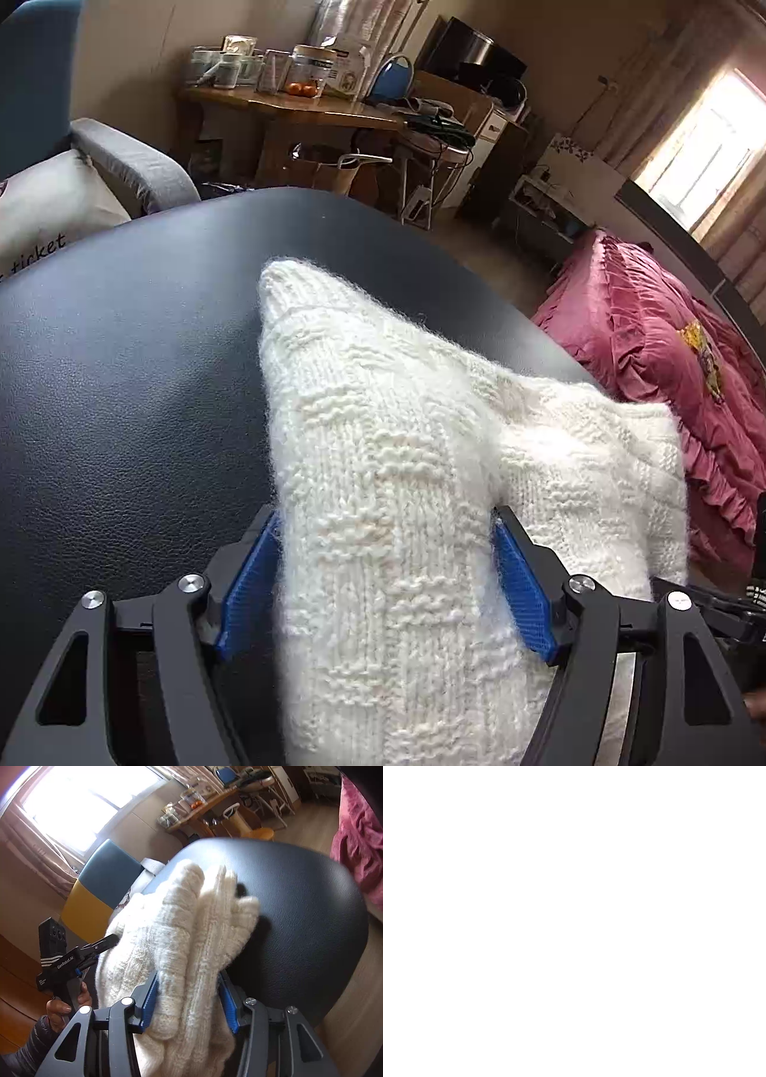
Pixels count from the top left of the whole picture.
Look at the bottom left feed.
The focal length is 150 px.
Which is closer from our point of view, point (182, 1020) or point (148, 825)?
point (182, 1020)

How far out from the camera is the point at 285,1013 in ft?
0.201

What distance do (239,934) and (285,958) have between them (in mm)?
57

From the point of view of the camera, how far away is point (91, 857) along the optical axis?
2.689 ft

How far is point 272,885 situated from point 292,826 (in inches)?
55.73

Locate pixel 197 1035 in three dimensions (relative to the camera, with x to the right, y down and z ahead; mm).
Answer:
(6, 77, 91)

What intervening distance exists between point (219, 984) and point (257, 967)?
65mm

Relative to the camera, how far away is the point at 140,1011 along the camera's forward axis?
7.0 centimetres

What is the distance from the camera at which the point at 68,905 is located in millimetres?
858

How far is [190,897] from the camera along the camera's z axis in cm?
12.1

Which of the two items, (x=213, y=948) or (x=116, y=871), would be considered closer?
(x=213, y=948)

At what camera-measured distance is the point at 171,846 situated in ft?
3.741

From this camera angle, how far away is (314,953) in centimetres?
10.6

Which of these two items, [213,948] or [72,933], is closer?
[213,948]

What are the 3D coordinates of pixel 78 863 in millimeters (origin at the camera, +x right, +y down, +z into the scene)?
(-952, -594, 910)

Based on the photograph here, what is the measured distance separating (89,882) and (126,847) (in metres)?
0.450

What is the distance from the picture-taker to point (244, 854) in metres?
0.244
